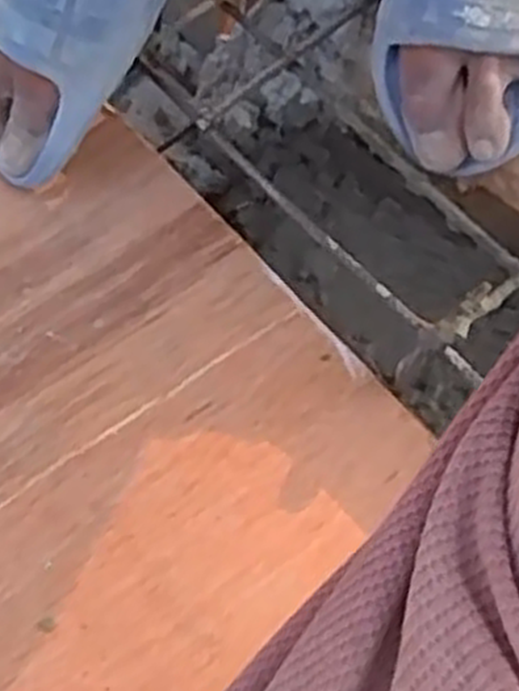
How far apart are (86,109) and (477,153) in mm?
195

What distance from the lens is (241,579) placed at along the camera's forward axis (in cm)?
41.9

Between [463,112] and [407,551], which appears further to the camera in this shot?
[463,112]

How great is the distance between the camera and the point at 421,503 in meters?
0.194

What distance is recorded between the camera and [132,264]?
0.500m

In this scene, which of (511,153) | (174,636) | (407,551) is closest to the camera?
(407,551)

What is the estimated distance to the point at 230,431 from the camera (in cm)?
45.4

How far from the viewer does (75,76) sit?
1.567 ft

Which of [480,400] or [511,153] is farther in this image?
[511,153]

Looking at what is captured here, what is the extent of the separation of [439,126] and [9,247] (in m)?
0.227

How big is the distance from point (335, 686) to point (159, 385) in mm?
291

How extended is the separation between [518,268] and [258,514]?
0.169 m

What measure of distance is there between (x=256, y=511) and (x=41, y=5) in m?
0.264

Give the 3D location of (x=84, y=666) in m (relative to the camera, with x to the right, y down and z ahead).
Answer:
(-0.077, 0.142, 0.396)

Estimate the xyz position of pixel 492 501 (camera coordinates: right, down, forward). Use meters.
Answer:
(0.044, 0.030, 0.181)

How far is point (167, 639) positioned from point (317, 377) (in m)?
0.150

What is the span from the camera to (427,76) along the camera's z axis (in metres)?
0.468

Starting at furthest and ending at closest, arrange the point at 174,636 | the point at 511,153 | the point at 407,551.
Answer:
the point at 511,153 > the point at 174,636 > the point at 407,551

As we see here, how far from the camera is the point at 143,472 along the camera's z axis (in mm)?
444

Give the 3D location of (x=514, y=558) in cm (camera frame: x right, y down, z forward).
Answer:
(4.7, 4.0, 17.6)

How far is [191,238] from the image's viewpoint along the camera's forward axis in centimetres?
50.8

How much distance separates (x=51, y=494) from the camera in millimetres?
434

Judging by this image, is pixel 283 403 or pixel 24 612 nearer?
pixel 24 612
